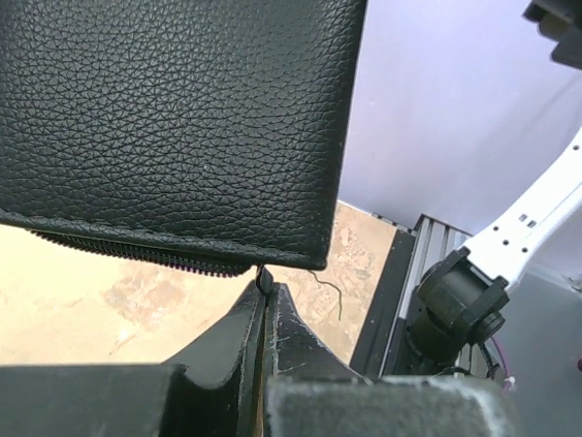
**Question:** How much farther from the camera is pixel (410, 356) than the case @ (161, 99)?
**Answer:** 39.0 cm

**Question:** Compute the depth of pixel (342, 368) in camera coordinates.
**Answer:** 7.3 cm

**Question:** how far is it pixel (13, 149) to the case @ (161, 99)
**Answer:** 3.9 cm

